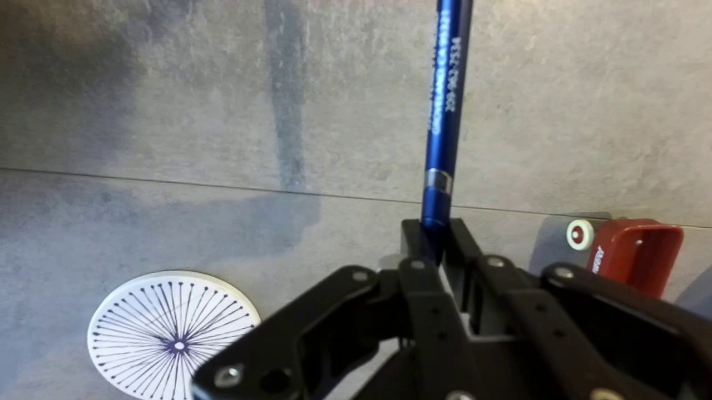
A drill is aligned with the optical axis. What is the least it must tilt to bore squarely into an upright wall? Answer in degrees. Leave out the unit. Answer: 65
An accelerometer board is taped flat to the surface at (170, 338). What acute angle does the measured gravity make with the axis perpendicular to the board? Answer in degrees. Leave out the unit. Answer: 2
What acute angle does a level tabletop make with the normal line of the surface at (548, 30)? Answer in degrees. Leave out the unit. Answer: 90
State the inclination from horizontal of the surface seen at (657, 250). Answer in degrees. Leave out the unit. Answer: 71
